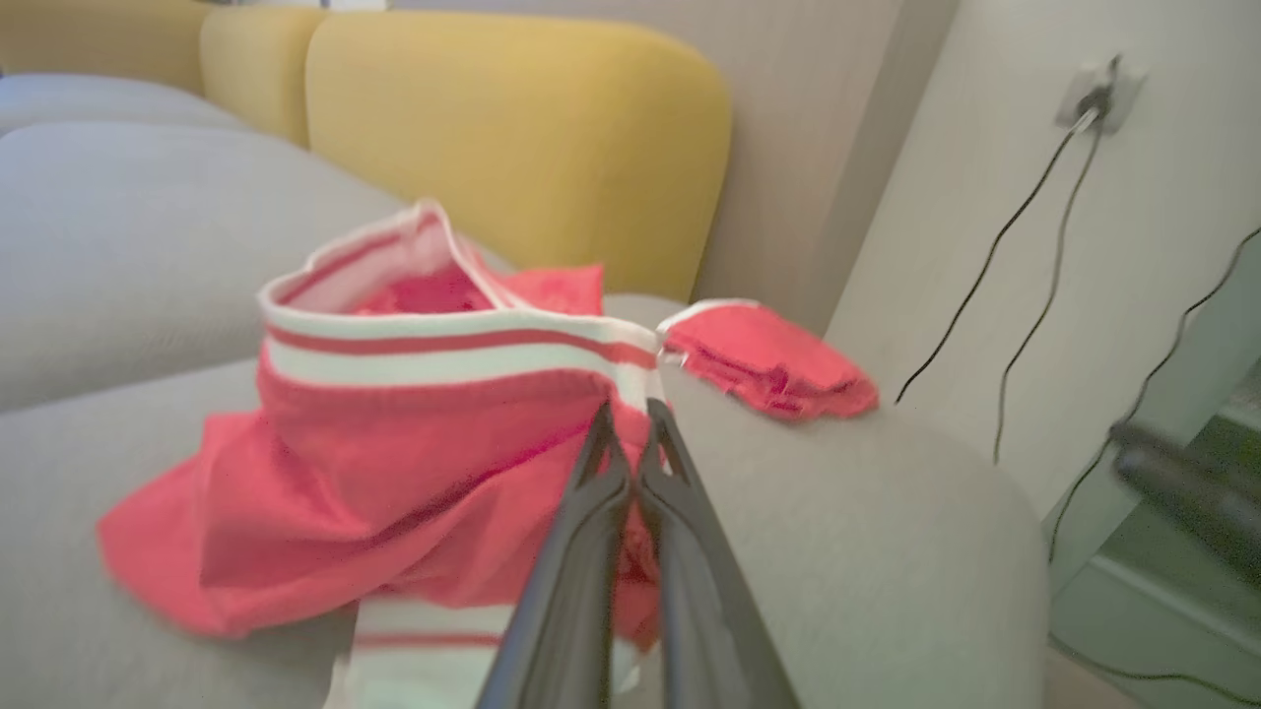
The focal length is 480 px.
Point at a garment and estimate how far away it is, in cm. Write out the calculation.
Pixel: (742, 348)
Edge pixels: (680, 313), (859, 413)
Size in pixels = sqrt((859 - 680)^2 + (413 - 313)^2) = 205 px
Actual size: about 18.4 cm
Distance from the camera = focal length * actual size / size in pixels = 480 * 18.4 / 205 = 43.1 cm
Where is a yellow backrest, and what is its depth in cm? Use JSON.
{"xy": [549, 121], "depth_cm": 66.3}
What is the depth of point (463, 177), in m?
0.818
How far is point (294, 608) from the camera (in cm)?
14.5
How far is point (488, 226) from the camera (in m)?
0.801
